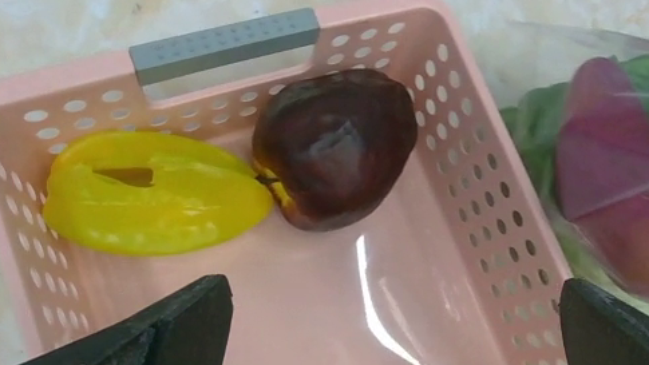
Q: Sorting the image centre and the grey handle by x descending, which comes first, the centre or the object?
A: The centre.
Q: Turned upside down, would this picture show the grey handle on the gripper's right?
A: Yes.
